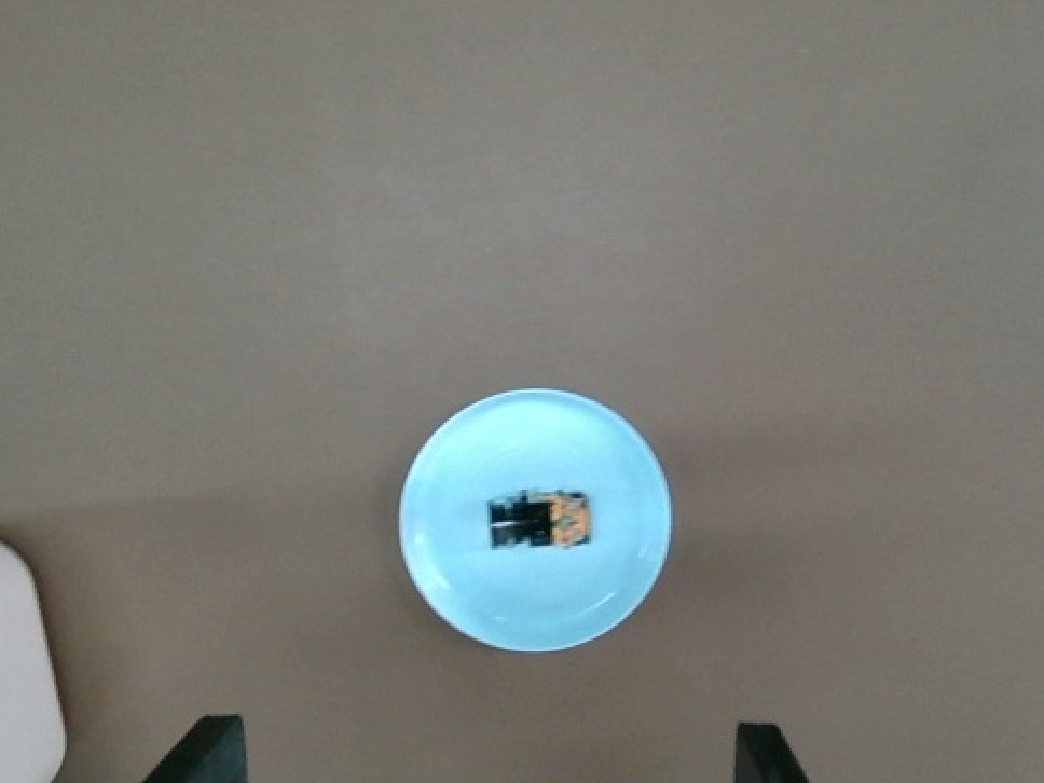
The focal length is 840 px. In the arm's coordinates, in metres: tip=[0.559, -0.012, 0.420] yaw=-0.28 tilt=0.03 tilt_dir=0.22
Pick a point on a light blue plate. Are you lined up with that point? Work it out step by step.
Light blue plate: pixel (520, 598)
Where the gripper would land: (517, 464)
Error right in the image ≈ 0.000 m
Error up in the image ≈ -0.097 m
Image right, in the arm's axes = (cos(yaw), sin(yaw)) = (cos(-0.28), sin(-0.28)) = (0.961, -0.276)
Image up, in the arm's axes = (-sin(yaw), cos(yaw)) = (0.276, 0.961)
Move = error right · image right + error up · image up = 0.000 · (0.961, -0.276) + (-0.097) · (0.276, 0.961) = (-0.027, -0.093) m
Target = tip + move = (0.559, -0.012) + (-0.027, -0.093) = (0.532, -0.105) m
Length of the move = √((-0.027)² + (-0.093)²) = 0.097 m
Lined up (within 0.02 m)? 0.097 ≥ 0.02, so no
